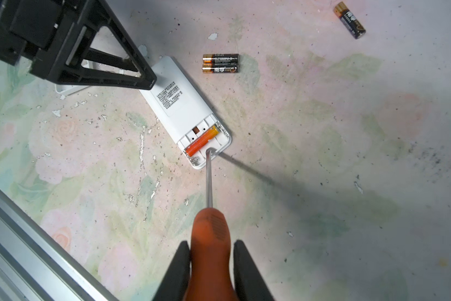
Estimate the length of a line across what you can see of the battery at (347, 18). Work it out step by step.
True size ≈ 4.5 cm
Edge pixels: (336, 5), (362, 36)
Size in the image = √((362 - 336)² + (36 - 5)²) = 40 px
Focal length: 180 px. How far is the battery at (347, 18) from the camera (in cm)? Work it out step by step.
Depth = focal length × true size / size in the image = 180 × 4.5 / 40 = 20.2 cm
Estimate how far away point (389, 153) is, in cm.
18.2
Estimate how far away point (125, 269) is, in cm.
20.4
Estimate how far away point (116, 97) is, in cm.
24.7
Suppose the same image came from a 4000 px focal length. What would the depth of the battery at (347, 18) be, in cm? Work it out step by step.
Depth = focal length × true size / size in the image = 4000 × 4.5 / 40 = 450.0 cm
